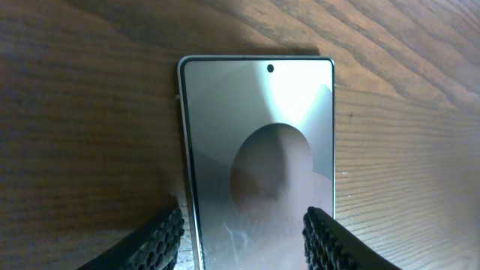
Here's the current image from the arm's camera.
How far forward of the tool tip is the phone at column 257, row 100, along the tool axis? The phone at column 257, row 100 is 1.1 in ahead.
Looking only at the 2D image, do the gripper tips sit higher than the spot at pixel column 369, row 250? Yes.
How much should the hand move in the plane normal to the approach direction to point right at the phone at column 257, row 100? Move 0.3 in right and 1.6 in up.
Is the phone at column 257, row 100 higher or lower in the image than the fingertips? The phone at column 257, row 100 is higher in the image.
